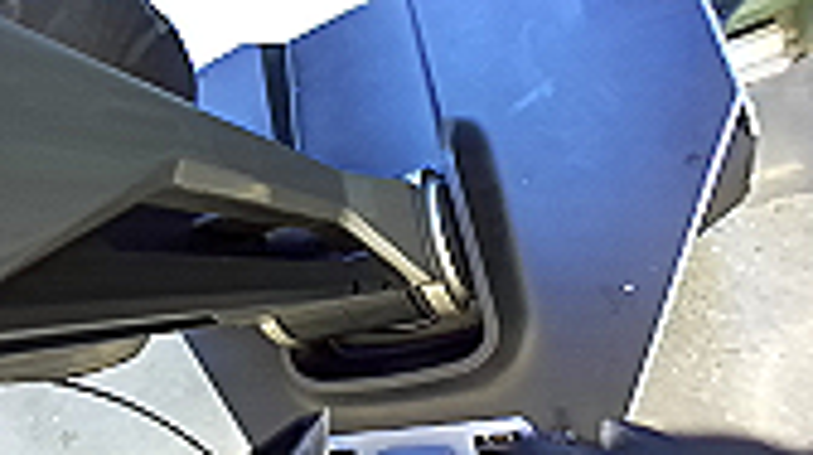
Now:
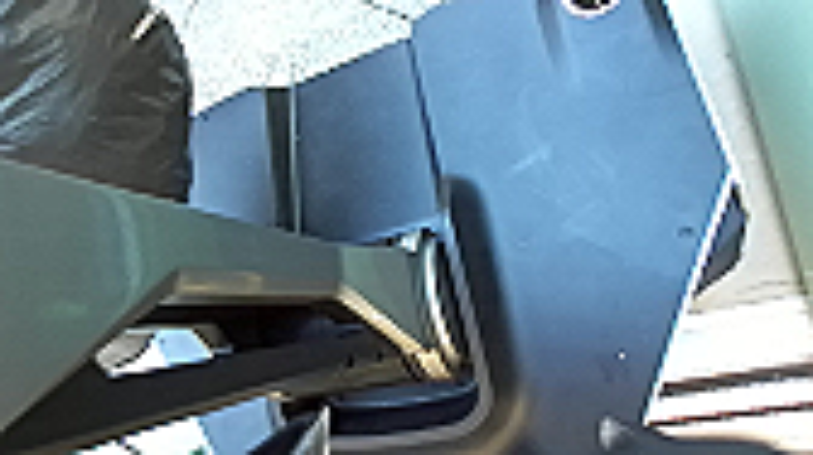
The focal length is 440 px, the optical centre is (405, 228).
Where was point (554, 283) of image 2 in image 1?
[558, 218]
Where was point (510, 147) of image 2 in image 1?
[512, 85]
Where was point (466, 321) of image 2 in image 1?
[471, 257]
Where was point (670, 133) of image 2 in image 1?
[675, 60]
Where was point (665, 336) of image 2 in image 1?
[670, 271]
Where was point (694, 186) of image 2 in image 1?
[700, 113]
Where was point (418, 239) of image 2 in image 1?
[421, 177]
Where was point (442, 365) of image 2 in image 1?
[447, 296]
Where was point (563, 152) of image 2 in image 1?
[566, 87]
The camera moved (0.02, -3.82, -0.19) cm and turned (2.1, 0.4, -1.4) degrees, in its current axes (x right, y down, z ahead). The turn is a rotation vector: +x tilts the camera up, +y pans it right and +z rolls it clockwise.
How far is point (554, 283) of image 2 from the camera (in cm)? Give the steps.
Same point in image 1: (558, 218)
Lens distortion: small
Without the rotation = (558, 218) rotated by (-2.1, -0.4, 1.4) degrees = (555, 238)
Parallax in y = 238 − 283 = -45 px
Pixels from centre = 238 − 228 = 10 px
Depth = (focal length × move down − pixels from centre × move ahead) ÷ parallax = (440 × (-3.82) − 10 × (-0.19)) ÷ (-45) = (-1680.8 − (-1.9)) ÷ (-45) = -1678.9 ÷ (-45) = 37.3 cm
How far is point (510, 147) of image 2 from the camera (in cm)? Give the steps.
Same point in image 1: (512, 85)
Lens distortion: small
Without the rotation = (512, 85) rotated by (-2.1, -0.4, 1.4) degrees = (511, 105)
Parallax in y = 105 − 147 = -42 px
Pixels from centre = 105 − 228 = -123 px
Depth = (focal length × move down − pixels from centre × move ahead) ÷ parallax = (440 × (-3.82) − (-123) × (-0.19)) ÷ (-42) = (-1680.8 − 23.37) ÷ (-42) = -1704.17 ÷ (-42) = 40.6 cm
